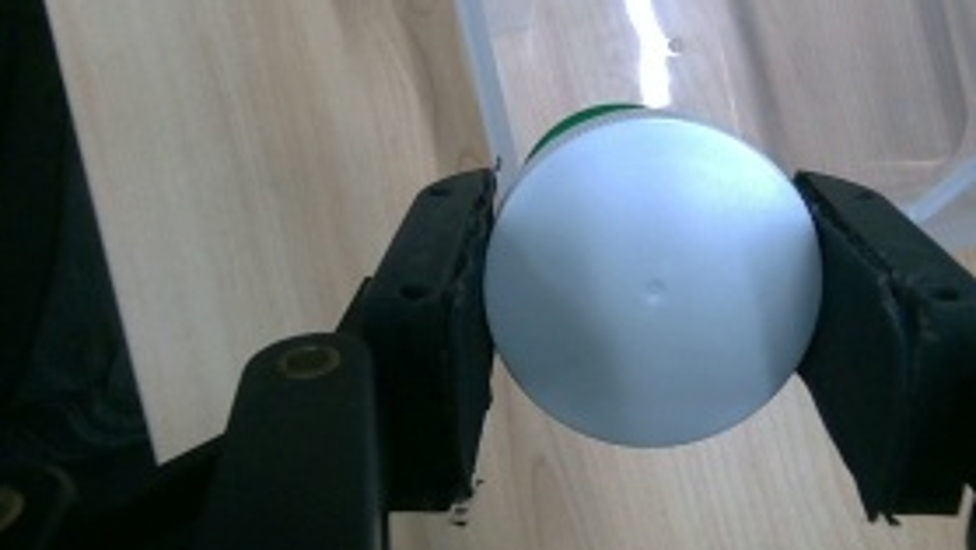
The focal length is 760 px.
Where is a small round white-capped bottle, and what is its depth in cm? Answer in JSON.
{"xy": [648, 278], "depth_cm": 8.5}
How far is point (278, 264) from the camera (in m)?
0.277
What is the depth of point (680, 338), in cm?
8.6
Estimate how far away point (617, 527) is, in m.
0.283
